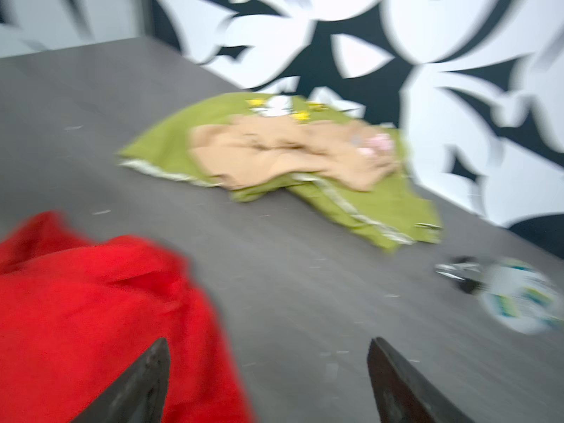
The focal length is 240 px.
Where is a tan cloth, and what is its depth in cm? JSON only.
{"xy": [257, 148], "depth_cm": 35.4}
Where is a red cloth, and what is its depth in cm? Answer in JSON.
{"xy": [59, 306], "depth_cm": 16.3}
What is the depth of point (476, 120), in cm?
44.5
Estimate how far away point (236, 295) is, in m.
0.264
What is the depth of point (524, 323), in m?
0.315
